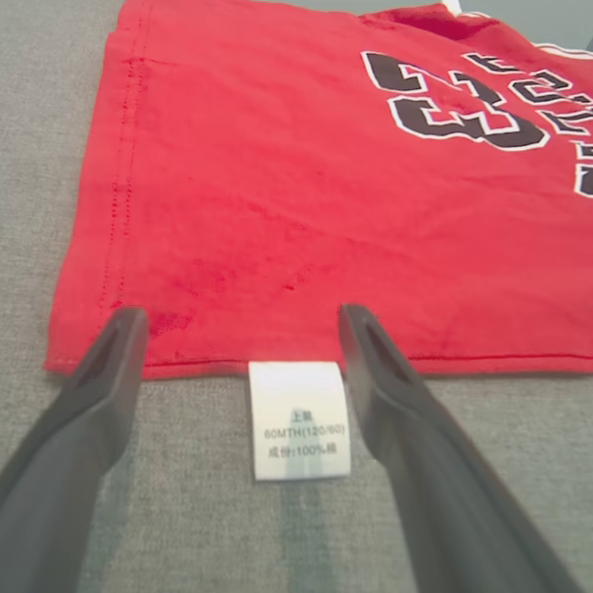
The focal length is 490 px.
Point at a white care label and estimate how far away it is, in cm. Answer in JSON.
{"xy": [301, 428], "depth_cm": 12.9}
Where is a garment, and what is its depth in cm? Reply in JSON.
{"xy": [431, 169], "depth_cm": 21.4}
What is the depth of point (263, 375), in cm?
13.5
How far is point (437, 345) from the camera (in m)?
0.15
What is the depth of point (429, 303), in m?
0.16
